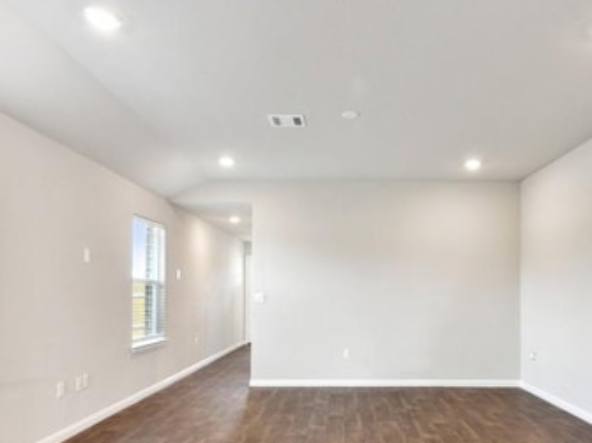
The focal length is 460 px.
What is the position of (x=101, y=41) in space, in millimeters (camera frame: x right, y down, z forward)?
(-1048, -968, 2847)

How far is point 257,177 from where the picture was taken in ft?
19.5

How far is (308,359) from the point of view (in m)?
5.66

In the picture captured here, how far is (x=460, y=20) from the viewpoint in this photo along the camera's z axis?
8.01 ft

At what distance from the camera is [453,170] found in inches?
208

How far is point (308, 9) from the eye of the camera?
2441 mm

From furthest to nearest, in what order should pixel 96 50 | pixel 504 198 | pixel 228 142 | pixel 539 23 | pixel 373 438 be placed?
pixel 504 198
pixel 228 142
pixel 373 438
pixel 96 50
pixel 539 23

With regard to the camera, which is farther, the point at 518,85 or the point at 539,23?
the point at 518,85

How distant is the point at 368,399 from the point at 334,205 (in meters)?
2.40

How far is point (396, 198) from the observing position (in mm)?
5821

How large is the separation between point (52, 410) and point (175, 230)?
3.12 m

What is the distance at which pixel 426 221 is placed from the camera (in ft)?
18.8

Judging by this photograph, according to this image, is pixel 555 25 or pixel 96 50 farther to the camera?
pixel 96 50

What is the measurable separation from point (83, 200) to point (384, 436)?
330 centimetres

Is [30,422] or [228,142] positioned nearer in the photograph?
[30,422]

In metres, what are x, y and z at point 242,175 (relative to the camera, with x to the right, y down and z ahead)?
(-0.61, -0.52, 5.86)

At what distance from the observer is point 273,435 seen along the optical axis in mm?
3729

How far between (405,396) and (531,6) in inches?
160

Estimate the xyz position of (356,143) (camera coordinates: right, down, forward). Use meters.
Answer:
(0.59, -0.71, 4.47)

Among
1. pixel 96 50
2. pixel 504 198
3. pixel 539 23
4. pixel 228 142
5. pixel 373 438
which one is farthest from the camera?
pixel 504 198

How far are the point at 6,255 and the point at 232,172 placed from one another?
9.04 ft

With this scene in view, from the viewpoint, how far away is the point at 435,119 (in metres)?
3.80

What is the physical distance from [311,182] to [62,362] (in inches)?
134
